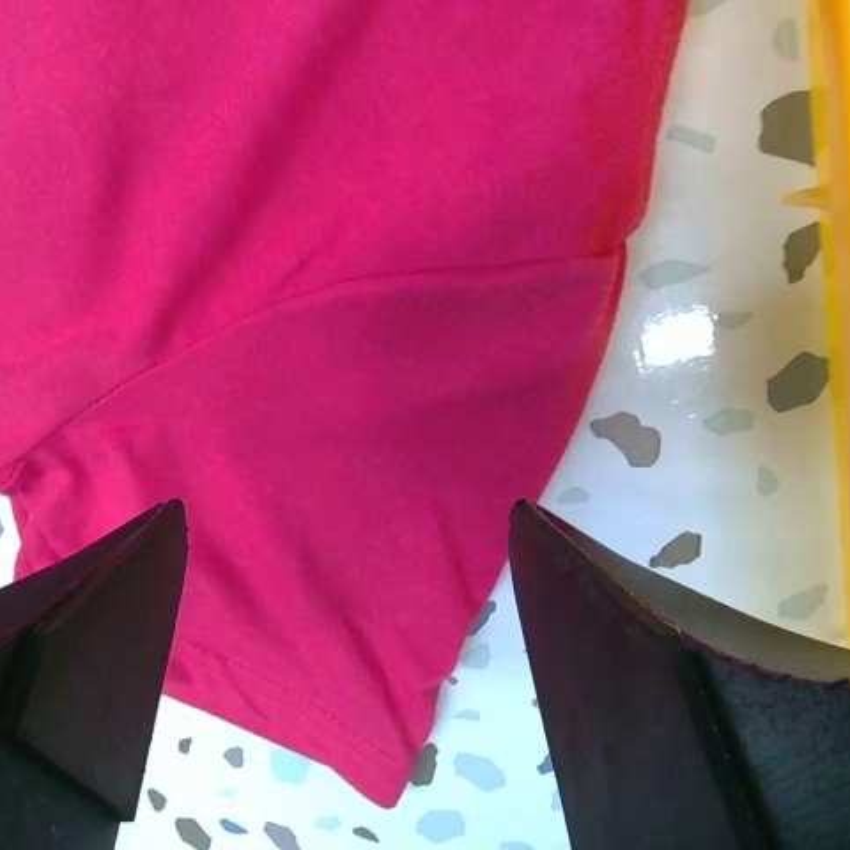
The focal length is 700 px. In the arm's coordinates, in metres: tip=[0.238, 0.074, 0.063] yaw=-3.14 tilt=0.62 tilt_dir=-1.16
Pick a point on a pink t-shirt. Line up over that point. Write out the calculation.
Pink t-shirt: at (273, 264)
Where the gripper would land: (398, 445)
Offset right in the picture: about -0.035 m
Offset up in the picture: about 0.049 m
Picture right, in the arm's axes = (cos(yaw), sin(yaw)) = (cos(-3.14), sin(-3.14)) = (-1.000, -0.002)
Picture up, in the arm's axes = (-sin(yaw), cos(yaw)) = (0.002, -1.000)
Move = offset right * picture right + offset up * picture up = -0.035 * (-1.000, -0.002) + 0.049 * (0.002, -1.000) = (0.035, -0.049) m
New position = tip + move = (0.238, 0.074) + (0.035, -0.049) = (0.273, 0.025) m
Length of the move = sqrt(0.035^2 + (-0.049)^2) = 0.060 m
Already lined up (within 0.02 m)? 0.060 >= 0.02, so no
